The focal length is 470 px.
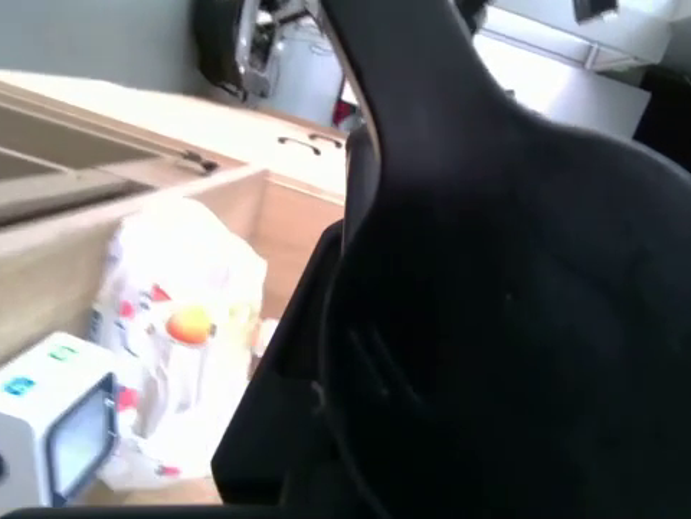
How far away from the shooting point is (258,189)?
0.94m

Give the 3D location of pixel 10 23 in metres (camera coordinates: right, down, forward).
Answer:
(-0.784, -0.555, 1.172)

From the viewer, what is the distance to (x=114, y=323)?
44.7 centimetres

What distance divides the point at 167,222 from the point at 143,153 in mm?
506

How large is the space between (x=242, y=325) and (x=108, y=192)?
29.2 centimetres

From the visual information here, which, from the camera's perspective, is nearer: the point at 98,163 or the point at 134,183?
the point at 134,183

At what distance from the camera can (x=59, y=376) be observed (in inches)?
14.88

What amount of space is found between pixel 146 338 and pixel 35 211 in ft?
0.60

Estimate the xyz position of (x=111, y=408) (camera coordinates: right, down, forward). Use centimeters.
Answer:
(-20.3, 13.1, 42.9)

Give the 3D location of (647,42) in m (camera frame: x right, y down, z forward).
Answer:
(2.195, -1.582, 3.201)

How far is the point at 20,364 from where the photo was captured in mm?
372

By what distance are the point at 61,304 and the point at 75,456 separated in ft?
0.40

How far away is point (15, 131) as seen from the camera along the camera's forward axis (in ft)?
3.03

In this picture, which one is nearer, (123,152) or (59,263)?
(59,263)

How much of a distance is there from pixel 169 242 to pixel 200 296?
0.202ft

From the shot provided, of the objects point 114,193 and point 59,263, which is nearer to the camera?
point 59,263

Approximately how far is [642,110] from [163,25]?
3.99 metres

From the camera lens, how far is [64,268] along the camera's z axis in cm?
40.6

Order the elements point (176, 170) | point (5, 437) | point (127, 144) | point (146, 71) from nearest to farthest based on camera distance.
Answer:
point (5, 437), point (176, 170), point (127, 144), point (146, 71)

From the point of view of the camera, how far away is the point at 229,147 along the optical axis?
44.75 inches

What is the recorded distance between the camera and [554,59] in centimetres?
390.2

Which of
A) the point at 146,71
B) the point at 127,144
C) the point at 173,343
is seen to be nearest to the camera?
the point at 173,343

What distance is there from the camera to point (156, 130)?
1.02m
